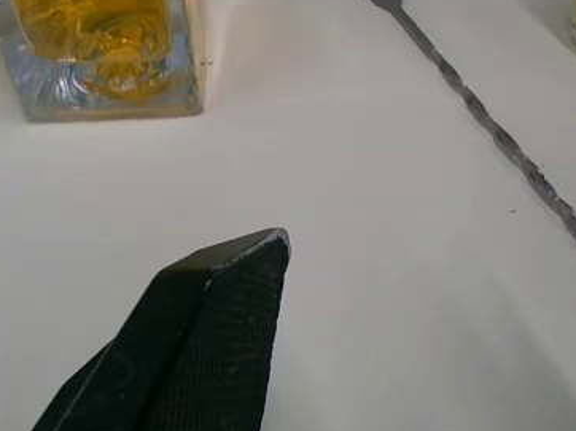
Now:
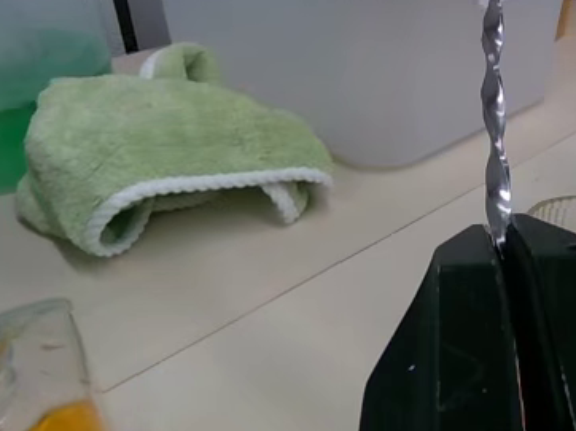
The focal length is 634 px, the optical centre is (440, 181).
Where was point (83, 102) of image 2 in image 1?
out of view
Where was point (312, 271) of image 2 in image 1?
out of view
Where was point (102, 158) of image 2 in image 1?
out of view
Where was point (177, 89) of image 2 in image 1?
out of view
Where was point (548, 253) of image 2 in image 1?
on the gripper
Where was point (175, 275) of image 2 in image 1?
out of view
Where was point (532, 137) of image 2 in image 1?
out of view
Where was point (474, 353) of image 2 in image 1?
on the gripper
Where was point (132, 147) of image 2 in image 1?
out of view
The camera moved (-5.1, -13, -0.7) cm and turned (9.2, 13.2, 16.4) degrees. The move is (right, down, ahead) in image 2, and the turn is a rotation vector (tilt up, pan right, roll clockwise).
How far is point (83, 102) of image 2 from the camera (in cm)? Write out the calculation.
Match in image 1: out of view, so can't triangulate
Estimated depth ≈ 37.8 cm
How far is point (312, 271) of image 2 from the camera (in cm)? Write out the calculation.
Match in image 1: out of view, so can't triangulate
Estimated depth ≈ 37.5 cm
